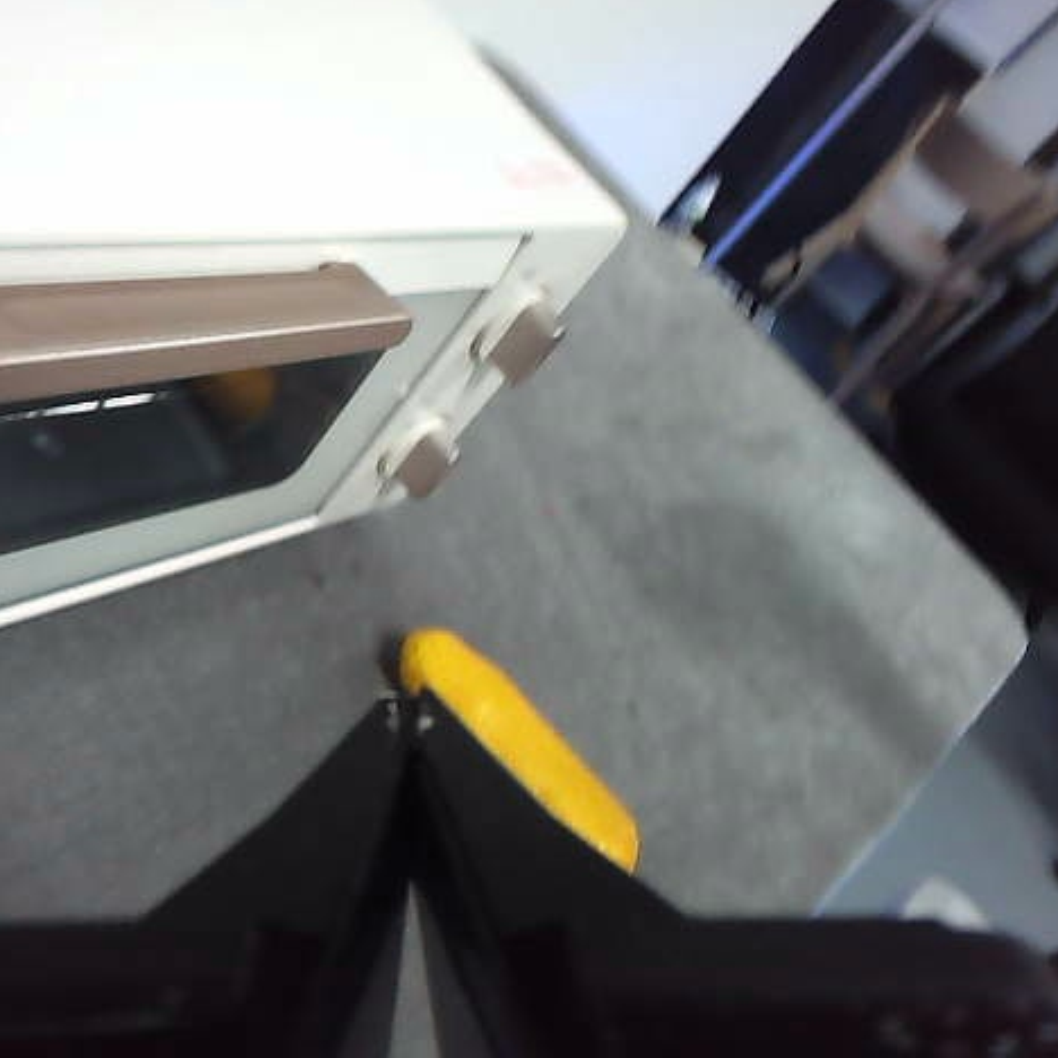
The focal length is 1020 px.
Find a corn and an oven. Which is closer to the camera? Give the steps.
Corn: pixel (516, 744), depth ≈ 43.5 cm
Oven: pixel (77, 109), depth ≈ 25.0 cm
Comparison: 25.0 < 43.5
Closer to the camera: oven
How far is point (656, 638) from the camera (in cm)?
58.7
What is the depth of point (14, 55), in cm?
25.1
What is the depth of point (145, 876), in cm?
35.3
